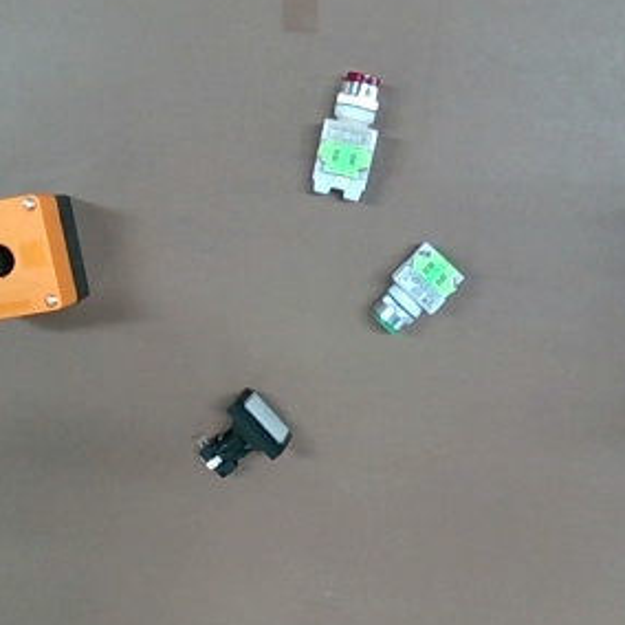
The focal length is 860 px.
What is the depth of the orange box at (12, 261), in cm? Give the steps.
Real size ≈ 7.6 cm
Edges: (2, 200), (22, 315)
Size in pixels = √((22 − 2)² + (315 − 200)²) = 117 px
Depth = focal length × real size / size in pixels = 860 × 7.6 / 117 = 55.9 cm
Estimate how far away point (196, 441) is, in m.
0.653
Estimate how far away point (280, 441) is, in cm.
62.1
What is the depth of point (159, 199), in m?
0.615
